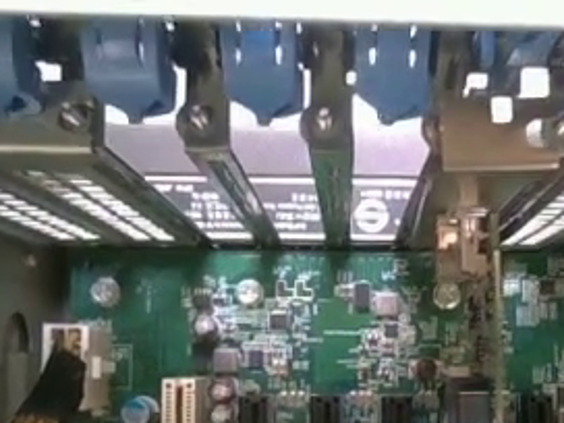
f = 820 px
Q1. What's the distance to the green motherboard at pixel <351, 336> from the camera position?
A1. approx. 240 mm

